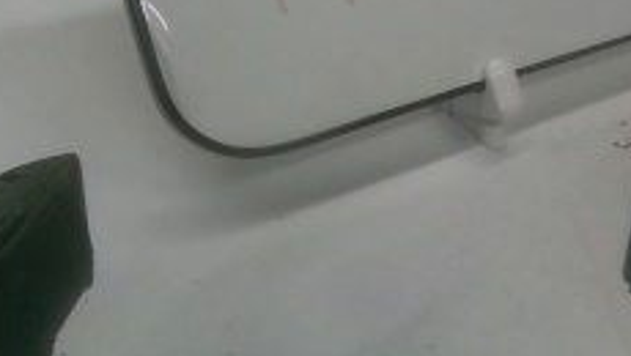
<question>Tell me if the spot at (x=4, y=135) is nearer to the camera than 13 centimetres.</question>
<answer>No.</answer>
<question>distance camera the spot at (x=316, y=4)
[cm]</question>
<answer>19.6 centimetres.</answer>
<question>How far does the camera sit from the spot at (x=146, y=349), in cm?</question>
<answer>17.0 centimetres.</answer>
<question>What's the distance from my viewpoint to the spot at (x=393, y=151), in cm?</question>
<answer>23.5 centimetres.</answer>
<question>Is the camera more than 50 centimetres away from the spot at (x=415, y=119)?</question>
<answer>No.</answer>
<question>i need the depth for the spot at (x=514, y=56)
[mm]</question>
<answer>230 millimetres.</answer>
